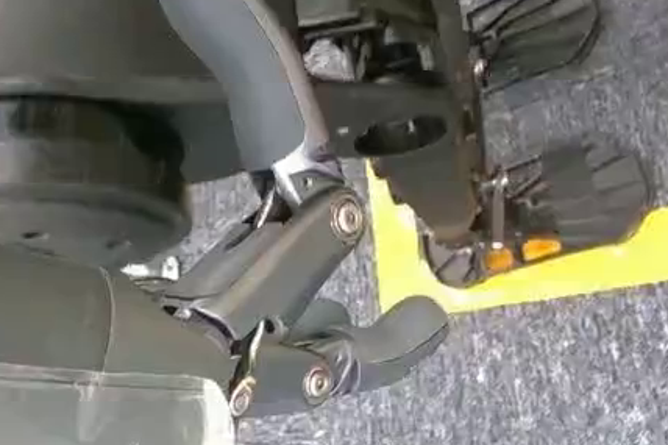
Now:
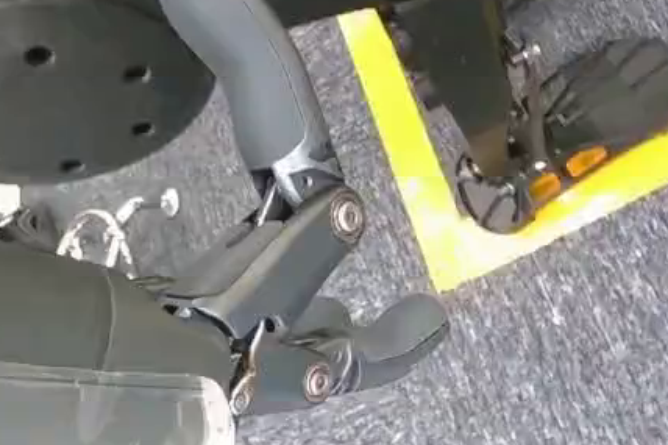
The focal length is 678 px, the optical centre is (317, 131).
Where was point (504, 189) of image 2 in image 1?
[461, 251]
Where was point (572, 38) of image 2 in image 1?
[560, 124]
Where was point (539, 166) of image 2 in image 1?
[495, 245]
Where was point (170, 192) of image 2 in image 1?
hidden
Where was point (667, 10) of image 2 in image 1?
[652, 129]
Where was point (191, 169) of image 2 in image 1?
hidden
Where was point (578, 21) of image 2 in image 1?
[571, 110]
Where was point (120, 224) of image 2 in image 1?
hidden
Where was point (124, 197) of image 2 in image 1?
hidden
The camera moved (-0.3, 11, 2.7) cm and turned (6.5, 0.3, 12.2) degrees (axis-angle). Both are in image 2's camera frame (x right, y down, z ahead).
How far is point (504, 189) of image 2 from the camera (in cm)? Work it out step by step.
In image 1: (461, 251)
Lens distortion: small
Without the rotation = (461, 251) rotated by (-6.5, -0.3, -12.2) degrees = (492, 298)
Disparity in y = 298 - 189 = 109 px
Pixels from centre = 298 - 131 = 167 px
Depth = (focal length * move down - pixels from centre * move ahead) / disparity = (678 * 11 - 167 * 2.7) / 109 = (7458 - 450.9) / 109 = 7007.1 / 109 = 64.3 cm
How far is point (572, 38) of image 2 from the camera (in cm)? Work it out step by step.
In image 1: (560, 124)
Lens distortion: small
Without the rotation = (560, 124) rotated by (-6.5, -0.3, -12.2) degrees = (557, 150)
Disparity in y = 150 - 38 = 112 px
Pixels from centre = 150 - 131 = 19 px
Depth = (focal length * move down - pixels from centre * move ahead) / disparity = (678 * 11 - 19 * 2.7) / 112 = (7458 - 51.3) / 112 = 7406.7 / 112 = 66.1 cm
